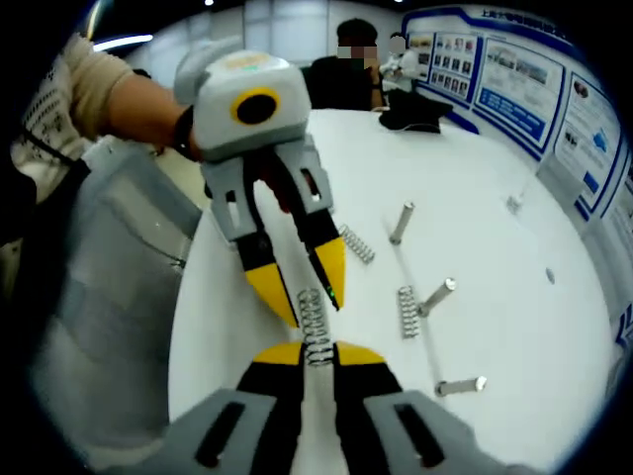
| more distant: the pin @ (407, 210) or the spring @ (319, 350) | pin |
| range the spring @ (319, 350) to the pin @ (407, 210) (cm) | 16 |
